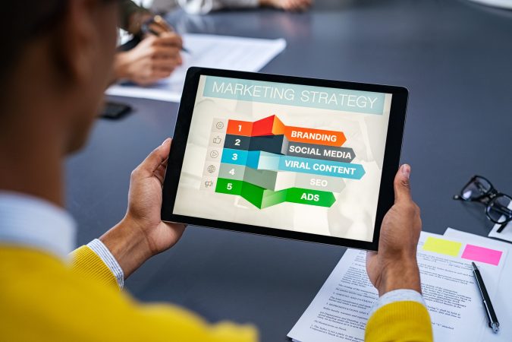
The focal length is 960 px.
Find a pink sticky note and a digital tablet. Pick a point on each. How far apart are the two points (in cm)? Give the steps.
Pink sticky note: pixel (482, 254), depth: about 116.2 cm
Digital tablet: pixel (284, 156), depth: about 114.5 cm
Difference across the image: about 26.6 cm
Depth difference = 116.2 - 114.5 = 1.7 cm
Straight-line distance = sqrt(difference across the image^2 + depth difference^2) = sqrt(26.6^2 + 1.7^2) = 26.7 cm
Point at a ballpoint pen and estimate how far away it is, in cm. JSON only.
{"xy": [486, 300], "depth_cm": 107.9}
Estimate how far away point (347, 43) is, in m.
1.832
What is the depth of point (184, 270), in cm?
116.5
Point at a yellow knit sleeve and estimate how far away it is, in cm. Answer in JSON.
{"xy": [92, 266], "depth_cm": 111.2}
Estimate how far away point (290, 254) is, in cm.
118.6
